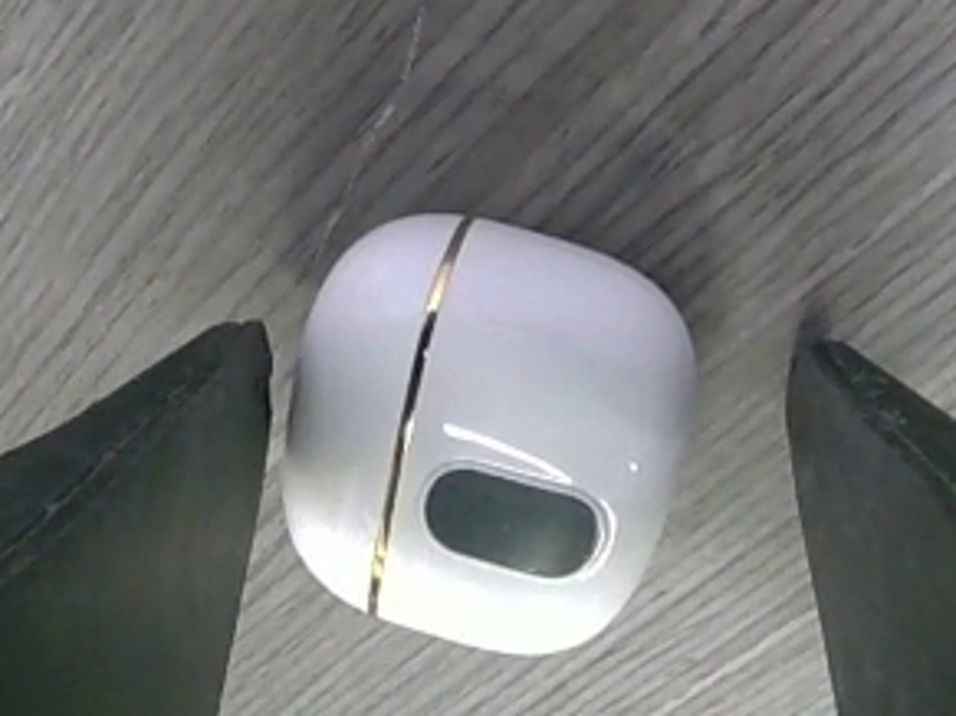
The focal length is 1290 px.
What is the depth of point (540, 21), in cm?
13.8
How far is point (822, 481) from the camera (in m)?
0.131
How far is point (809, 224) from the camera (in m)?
0.142
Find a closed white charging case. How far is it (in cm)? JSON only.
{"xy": [494, 477], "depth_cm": 13.7}
